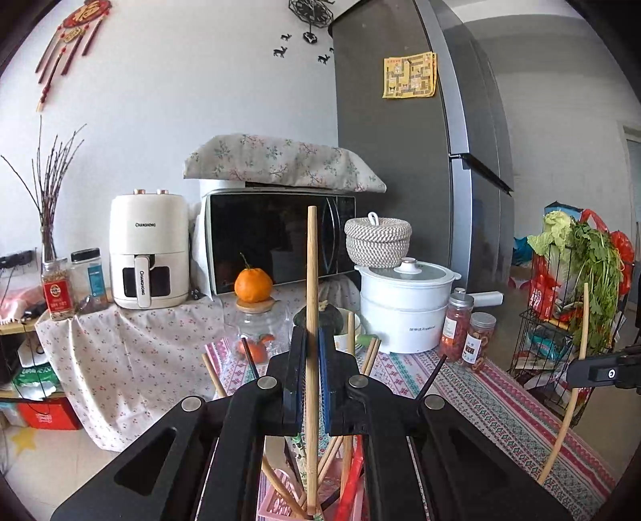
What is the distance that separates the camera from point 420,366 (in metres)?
0.47

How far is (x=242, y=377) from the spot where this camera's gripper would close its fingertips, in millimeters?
385

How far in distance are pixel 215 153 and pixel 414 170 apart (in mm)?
642

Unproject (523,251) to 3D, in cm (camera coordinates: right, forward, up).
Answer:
(233.9, 199.1, 21.4)

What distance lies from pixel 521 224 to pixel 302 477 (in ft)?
10.04

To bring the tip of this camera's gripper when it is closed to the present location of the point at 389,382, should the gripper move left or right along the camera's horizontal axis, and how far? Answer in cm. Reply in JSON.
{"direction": "right", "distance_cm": 14.7}

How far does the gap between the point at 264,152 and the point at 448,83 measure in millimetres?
660

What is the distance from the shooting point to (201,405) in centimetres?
6.4

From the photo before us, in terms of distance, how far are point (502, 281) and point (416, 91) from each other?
3.356 ft

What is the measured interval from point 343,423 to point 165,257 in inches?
23.98

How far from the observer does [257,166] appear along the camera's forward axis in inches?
21.38

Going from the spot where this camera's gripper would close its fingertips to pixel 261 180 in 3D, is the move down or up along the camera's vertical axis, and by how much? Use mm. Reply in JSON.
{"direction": "up", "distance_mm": 251}

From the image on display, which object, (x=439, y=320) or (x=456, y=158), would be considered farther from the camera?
(x=456, y=158)

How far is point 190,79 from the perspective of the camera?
655 mm

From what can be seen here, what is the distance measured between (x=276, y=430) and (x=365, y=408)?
0.092 ft

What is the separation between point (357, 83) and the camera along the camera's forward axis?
881 mm

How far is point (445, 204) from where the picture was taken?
2.237 feet

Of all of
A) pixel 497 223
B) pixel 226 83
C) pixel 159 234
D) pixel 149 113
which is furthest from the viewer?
pixel 497 223

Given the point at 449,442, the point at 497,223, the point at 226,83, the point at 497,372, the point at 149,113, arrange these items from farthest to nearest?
the point at 497,223, the point at 226,83, the point at 149,113, the point at 497,372, the point at 449,442

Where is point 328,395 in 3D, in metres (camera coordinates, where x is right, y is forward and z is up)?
(0.005, 0.072, -0.040)

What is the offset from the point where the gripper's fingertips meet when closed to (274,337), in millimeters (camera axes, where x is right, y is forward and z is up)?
(-93, 436, -125)

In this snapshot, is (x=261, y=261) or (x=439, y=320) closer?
(x=439, y=320)

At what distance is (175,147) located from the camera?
2.278ft

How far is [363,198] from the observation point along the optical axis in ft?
3.14

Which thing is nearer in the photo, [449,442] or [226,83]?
[449,442]

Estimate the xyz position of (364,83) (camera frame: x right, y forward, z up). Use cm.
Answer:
(22.8, 84.4, 83.1)

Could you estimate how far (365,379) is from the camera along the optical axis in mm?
77
